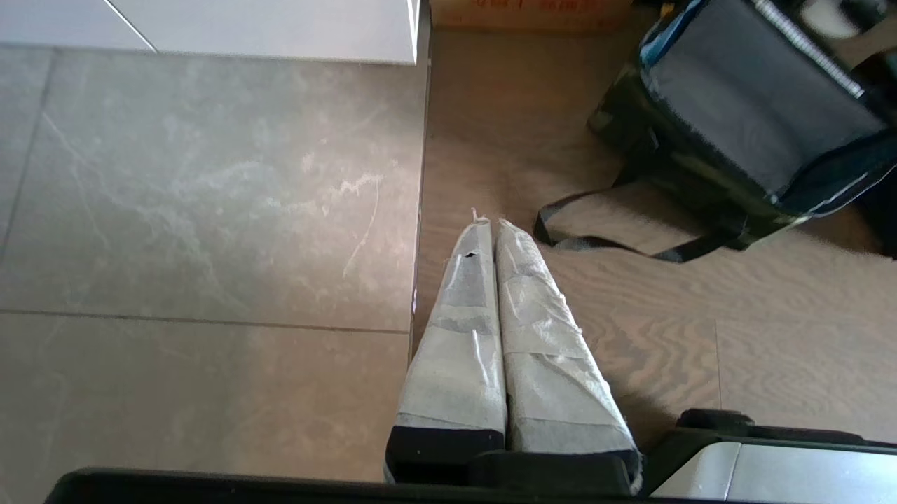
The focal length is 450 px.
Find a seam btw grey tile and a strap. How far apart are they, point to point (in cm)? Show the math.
Seam btw grey tile: at (222, 186), depth ≈ 68.7 cm
Strap: at (705, 243), depth ≈ 59.4 cm
Difference across the image ≈ 69.1 cm
Depth difference = 68.7 − 59.4 = 9.3 cm
Straight-line distance = √(difference across the image² + depth difference²) = √(69.1² + 9.3²) = 69.7 cm
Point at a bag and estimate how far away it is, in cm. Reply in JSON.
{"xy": [739, 120], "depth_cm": 71.0}
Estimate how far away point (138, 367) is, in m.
0.634
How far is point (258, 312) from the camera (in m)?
0.647
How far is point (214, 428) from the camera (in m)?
0.614
